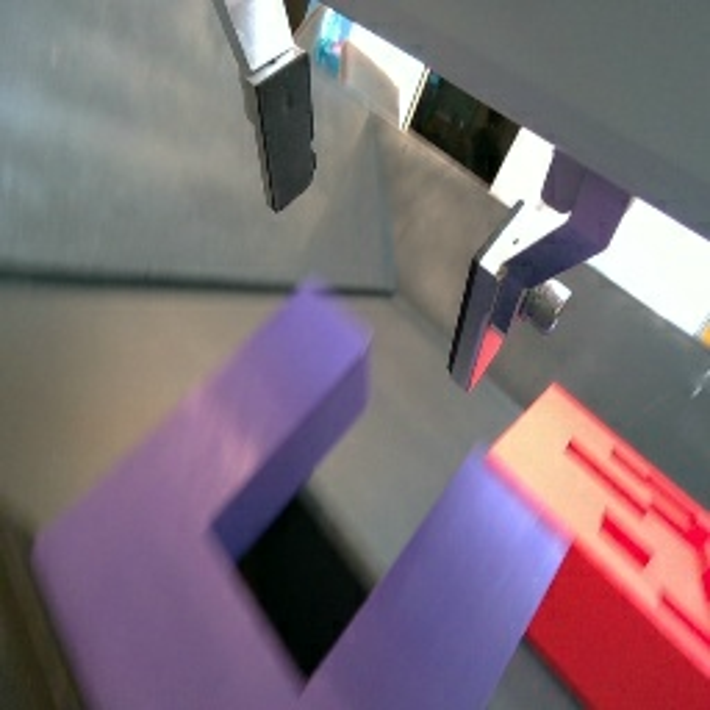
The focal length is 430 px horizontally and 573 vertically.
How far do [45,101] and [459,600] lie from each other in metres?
0.300

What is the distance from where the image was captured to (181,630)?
4.02 inches

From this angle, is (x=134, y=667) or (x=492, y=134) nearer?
(x=134, y=667)

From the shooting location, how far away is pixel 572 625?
0.218m

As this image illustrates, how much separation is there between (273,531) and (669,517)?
1.184 feet

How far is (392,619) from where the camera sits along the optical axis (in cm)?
10.2

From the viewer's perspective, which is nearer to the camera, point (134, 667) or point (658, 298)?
point (134, 667)

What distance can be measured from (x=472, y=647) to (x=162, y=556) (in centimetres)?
7.8

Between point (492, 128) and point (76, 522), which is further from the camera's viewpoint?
point (492, 128)

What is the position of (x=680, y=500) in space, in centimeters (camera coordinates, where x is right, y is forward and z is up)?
(28.6, 36.8, -9.4)

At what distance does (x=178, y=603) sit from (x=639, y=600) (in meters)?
0.208

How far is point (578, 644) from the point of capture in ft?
0.711

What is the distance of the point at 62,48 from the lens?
0.268 m

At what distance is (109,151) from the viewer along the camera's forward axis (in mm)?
282

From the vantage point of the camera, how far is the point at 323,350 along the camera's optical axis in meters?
0.138

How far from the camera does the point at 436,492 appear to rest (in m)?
0.295

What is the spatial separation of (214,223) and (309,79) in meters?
0.220

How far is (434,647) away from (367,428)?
0.212m

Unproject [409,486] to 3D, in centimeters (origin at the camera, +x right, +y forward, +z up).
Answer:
(4.1, 28.3, -6.5)

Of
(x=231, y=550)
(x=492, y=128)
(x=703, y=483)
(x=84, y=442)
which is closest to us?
(x=231, y=550)

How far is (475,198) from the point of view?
550mm

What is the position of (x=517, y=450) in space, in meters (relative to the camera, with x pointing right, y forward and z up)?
(0.102, 0.259, -0.043)

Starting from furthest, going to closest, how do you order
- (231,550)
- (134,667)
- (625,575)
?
(625,575) > (231,550) > (134,667)
